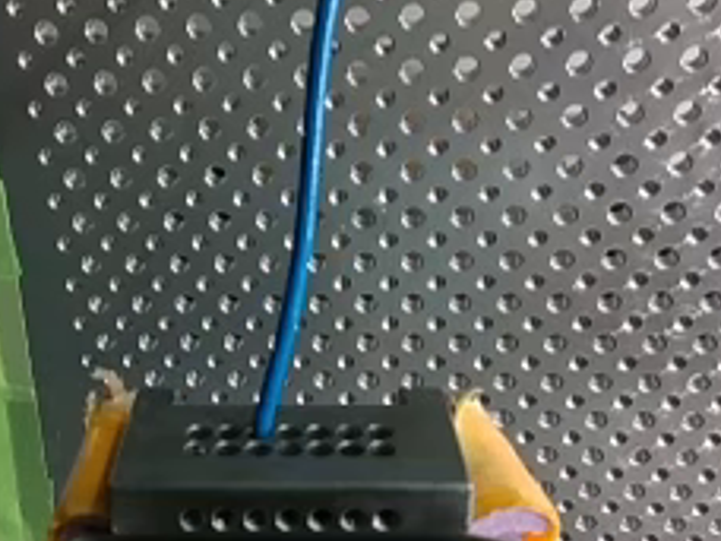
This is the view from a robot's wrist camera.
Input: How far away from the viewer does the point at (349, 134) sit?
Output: That's 377 mm.
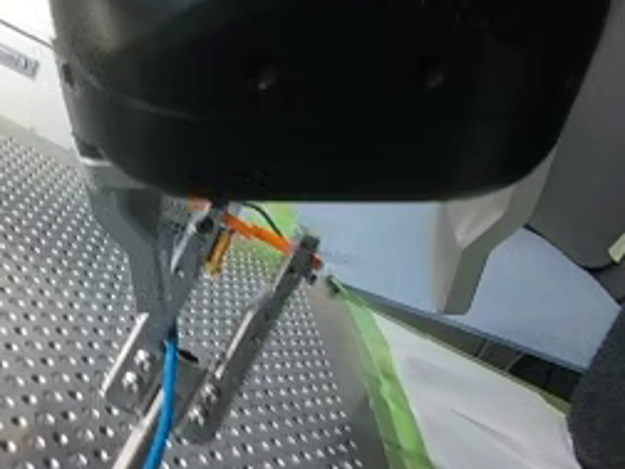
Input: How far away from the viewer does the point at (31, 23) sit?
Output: That's 1192 mm.
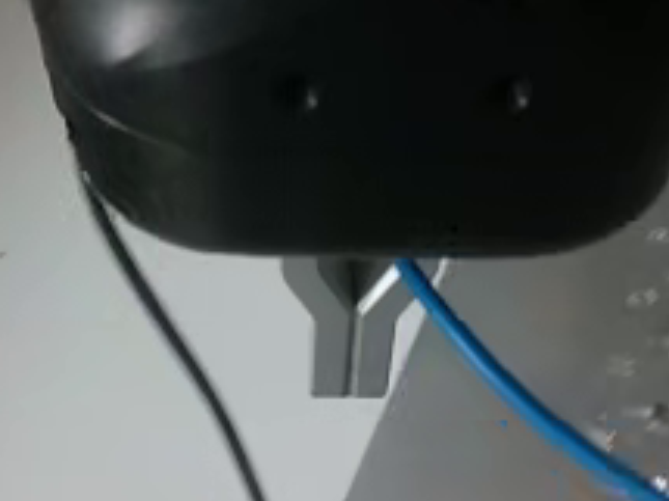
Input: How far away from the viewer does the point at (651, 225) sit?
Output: That's 248 mm.
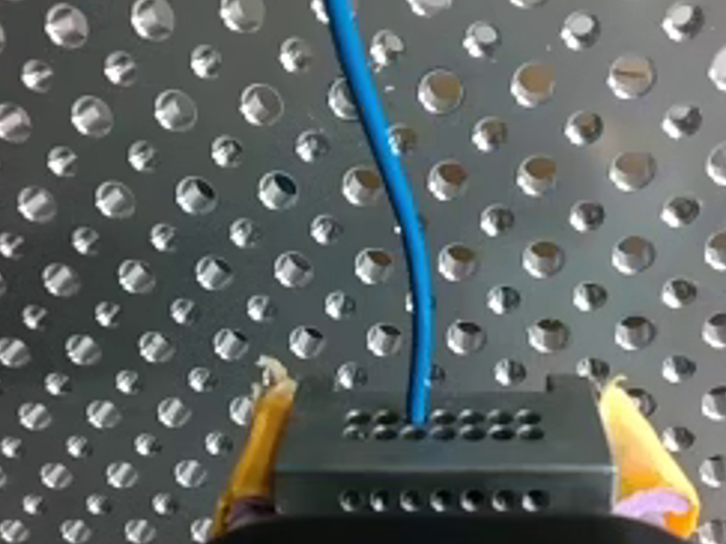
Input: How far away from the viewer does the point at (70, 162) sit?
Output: That's 221 mm.
